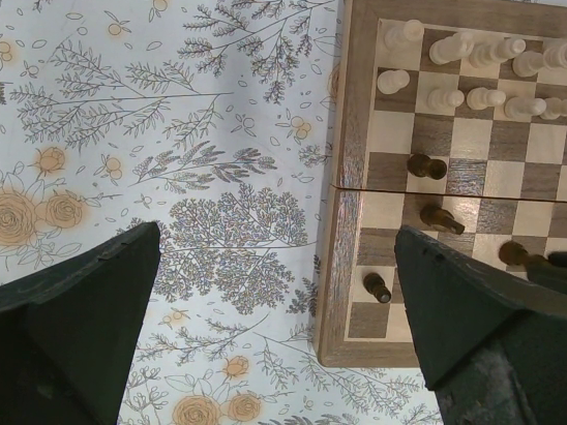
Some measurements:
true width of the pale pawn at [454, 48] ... 0.016 m
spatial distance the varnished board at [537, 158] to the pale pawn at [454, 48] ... 0.120 m
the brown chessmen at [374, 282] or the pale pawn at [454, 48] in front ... the pale pawn
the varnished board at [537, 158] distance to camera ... 0.306 m
